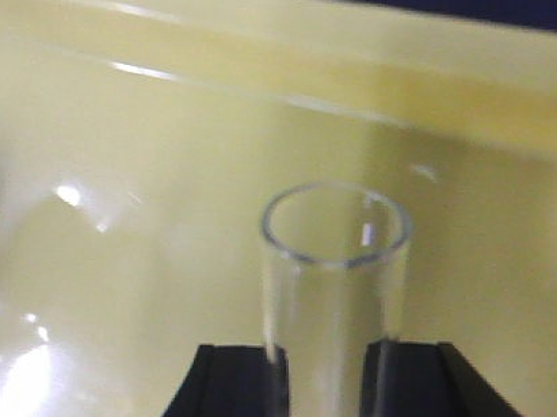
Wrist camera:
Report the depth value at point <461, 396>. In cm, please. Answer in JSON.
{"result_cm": 9.3}
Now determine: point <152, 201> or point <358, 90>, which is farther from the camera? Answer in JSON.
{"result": "point <152, 201>"}
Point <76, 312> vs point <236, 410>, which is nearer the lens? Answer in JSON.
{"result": "point <236, 410>"}
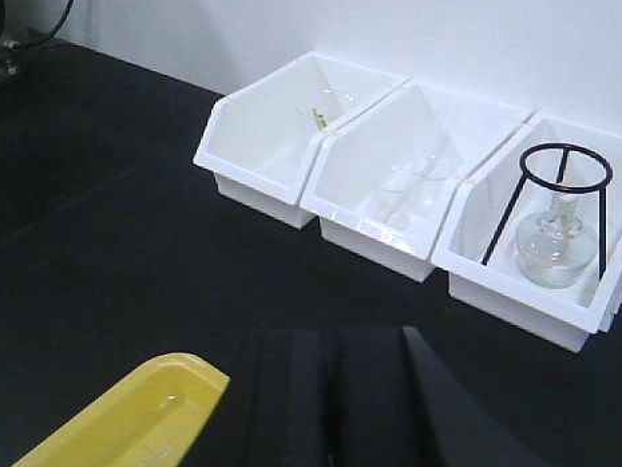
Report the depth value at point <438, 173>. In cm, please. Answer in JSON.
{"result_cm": 81.0}
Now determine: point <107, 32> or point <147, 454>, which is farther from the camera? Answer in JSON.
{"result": "point <107, 32>"}
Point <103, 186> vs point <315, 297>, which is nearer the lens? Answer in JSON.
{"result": "point <315, 297>"}
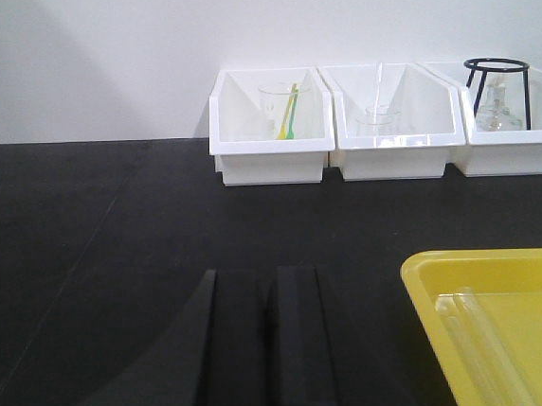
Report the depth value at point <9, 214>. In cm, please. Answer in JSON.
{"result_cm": 55.6}
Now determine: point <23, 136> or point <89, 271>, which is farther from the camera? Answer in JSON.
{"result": "point <23, 136>"}
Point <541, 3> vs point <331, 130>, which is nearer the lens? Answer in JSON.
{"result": "point <331, 130>"}
